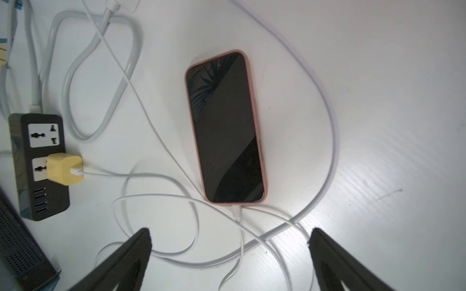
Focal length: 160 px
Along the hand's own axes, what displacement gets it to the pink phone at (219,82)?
13 mm to the left, then 64 mm up, then 126 mm forward

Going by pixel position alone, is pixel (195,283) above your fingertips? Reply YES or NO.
NO

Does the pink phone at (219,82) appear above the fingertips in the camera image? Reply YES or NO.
YES

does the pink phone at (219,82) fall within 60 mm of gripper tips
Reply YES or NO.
NO

